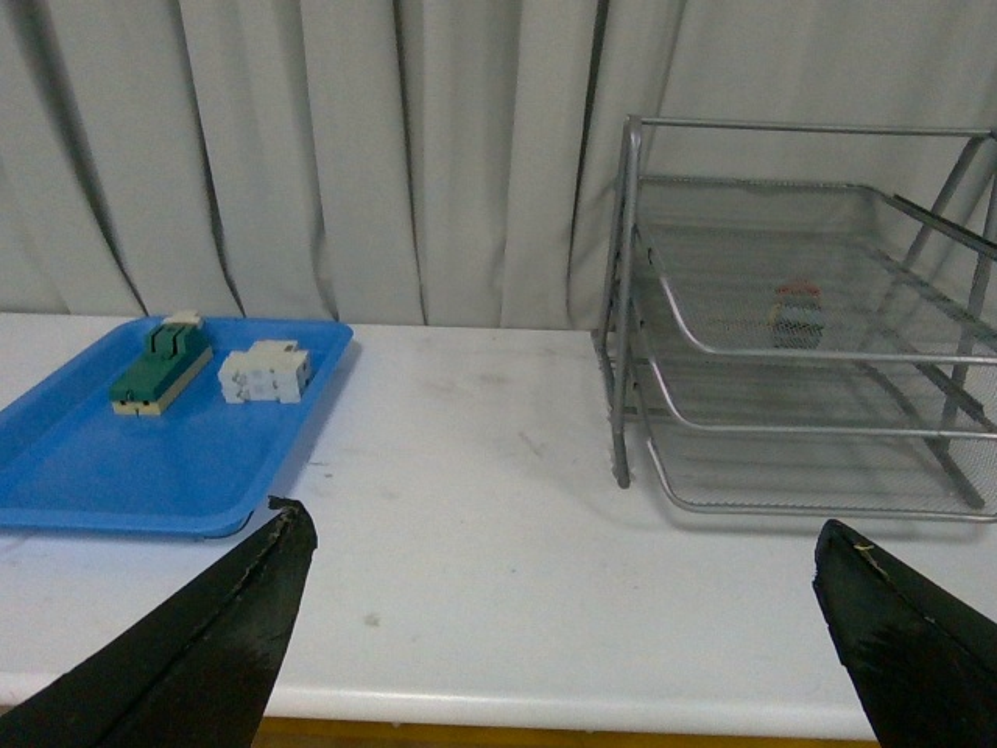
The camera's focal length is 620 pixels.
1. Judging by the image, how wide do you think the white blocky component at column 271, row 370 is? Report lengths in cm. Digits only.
8.4
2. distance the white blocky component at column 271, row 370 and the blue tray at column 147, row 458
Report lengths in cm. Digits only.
12.9
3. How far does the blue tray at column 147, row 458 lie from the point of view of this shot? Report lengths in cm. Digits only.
52.5
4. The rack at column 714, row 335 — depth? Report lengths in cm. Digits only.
38.6
